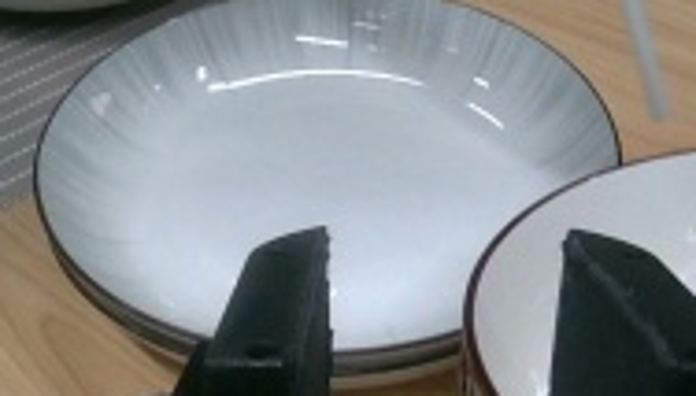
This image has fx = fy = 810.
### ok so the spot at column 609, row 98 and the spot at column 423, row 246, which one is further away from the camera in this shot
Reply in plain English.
It's the spot at column 609, row 98.

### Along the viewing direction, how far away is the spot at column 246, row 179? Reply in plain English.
It's 28.2 centimeters away.

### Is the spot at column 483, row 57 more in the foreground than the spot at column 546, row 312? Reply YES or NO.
NO

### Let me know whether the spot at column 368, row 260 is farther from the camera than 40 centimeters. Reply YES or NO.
NO

